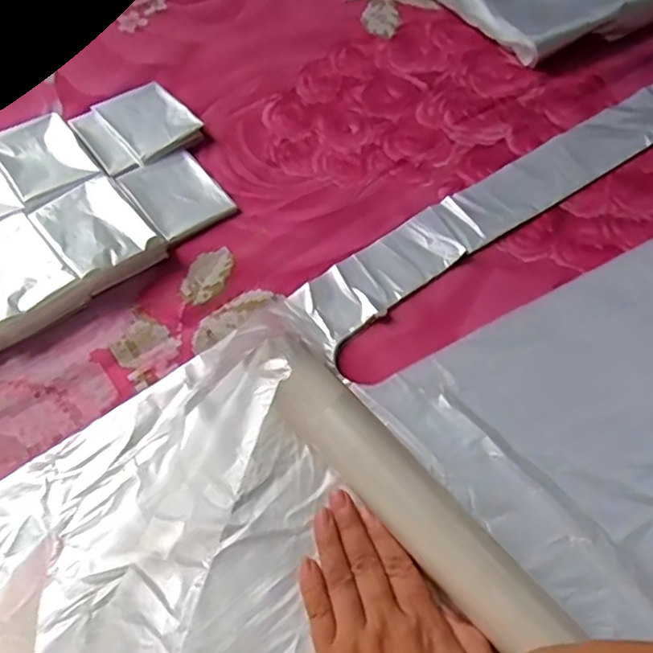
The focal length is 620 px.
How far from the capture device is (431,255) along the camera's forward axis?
1.498 ft

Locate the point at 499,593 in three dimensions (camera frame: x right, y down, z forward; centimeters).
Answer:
(8.8, 13.6, 31.4)

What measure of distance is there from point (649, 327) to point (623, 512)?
0.440 ft

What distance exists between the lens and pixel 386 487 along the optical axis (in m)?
0.34

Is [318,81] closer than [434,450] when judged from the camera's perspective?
No

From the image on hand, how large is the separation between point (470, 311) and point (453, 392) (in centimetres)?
6.8

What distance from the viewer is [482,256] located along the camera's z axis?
460 mm

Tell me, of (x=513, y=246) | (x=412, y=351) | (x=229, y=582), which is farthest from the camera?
(x=513, y=246)

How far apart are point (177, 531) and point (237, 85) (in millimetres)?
400

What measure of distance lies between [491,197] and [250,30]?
0.30 m

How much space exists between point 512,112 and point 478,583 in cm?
39.3

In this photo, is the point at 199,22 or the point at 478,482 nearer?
the point at 478,482

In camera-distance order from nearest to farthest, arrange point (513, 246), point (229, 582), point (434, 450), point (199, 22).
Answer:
point (229, 582)
point (434, 450)
point (513, 246)
point (199, 22)

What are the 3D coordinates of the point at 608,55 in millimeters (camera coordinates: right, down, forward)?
(260, -250, 569)

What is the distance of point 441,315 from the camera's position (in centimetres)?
43.5

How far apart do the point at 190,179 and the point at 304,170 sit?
3.64 inches

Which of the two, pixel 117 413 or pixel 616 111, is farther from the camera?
pixel 616 111

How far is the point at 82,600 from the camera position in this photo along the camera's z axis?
34.0 centimetres

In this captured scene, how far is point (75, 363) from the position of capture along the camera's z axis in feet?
1.36

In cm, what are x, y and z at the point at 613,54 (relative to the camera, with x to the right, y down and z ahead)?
(26.6, -25.2, 57.1)

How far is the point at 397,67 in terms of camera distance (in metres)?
0.57

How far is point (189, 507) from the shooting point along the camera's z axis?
337mm

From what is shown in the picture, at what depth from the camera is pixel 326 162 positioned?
20.16 inches
